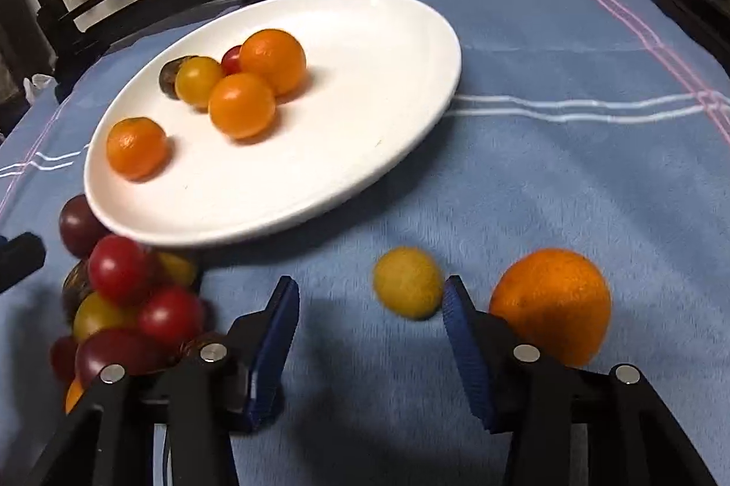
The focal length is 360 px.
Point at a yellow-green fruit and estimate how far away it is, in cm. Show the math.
Pixel: (406, 276)
Endpoints: (408, 247), (408, 318)
Span in pixels = 318 - 247 = 71 px
True span ~ 2.6 cm
Depth = focal length * true span / span in pixels = 360 * 2.6 / 71 = 13.2 cm
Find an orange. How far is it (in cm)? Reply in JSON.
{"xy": [555, 300], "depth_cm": 9.0}
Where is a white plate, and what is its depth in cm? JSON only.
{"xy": [384, 57], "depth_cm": 23.1}
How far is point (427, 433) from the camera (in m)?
0.102
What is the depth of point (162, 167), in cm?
20.2
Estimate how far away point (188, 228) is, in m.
0.162
